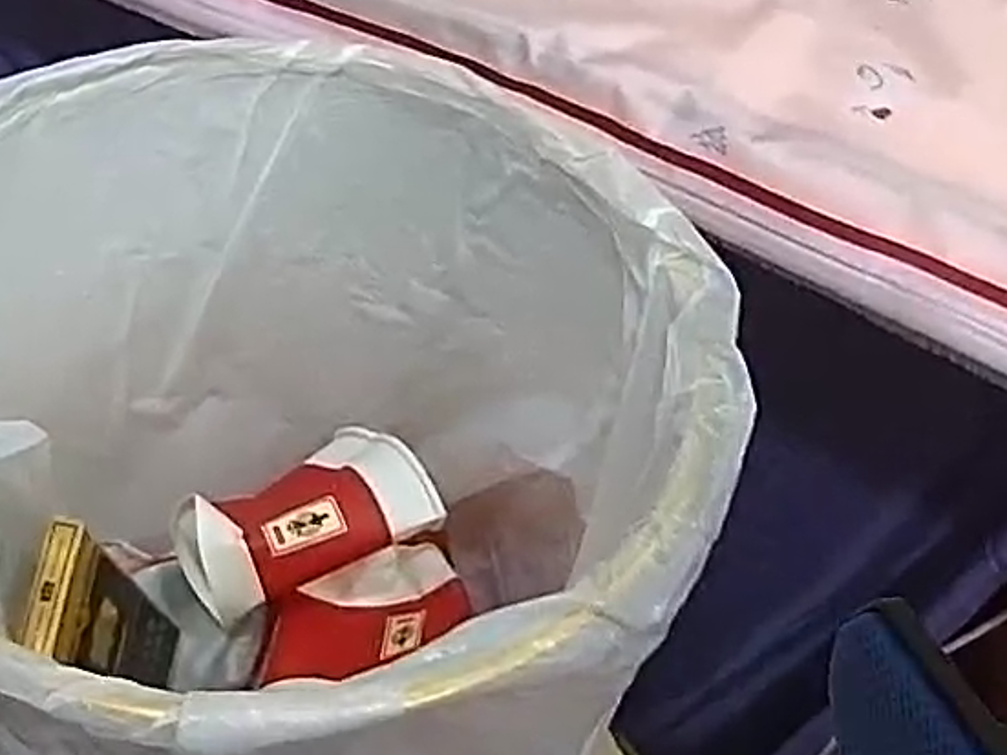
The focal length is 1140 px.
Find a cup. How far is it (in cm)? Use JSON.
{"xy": [355, 496], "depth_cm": 39.2}
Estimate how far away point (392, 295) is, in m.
0.424
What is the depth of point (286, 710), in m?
0.206
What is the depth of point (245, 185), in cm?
40.3
